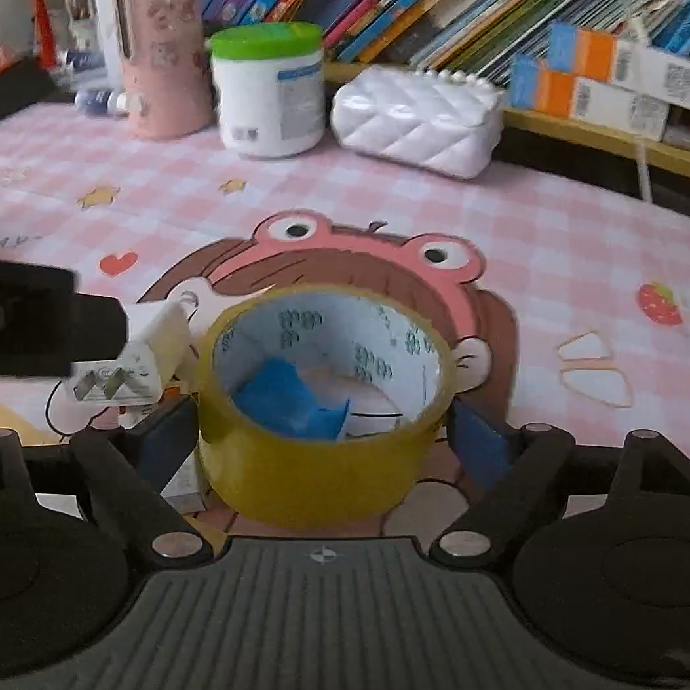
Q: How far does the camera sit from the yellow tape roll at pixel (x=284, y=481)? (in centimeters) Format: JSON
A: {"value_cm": 12.2}
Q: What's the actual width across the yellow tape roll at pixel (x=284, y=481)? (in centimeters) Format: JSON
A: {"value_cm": 6.8}
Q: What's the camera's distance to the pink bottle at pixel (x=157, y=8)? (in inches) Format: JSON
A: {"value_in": 14.2}
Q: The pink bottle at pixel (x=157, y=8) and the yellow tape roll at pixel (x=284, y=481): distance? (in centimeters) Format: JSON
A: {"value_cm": 40.2}
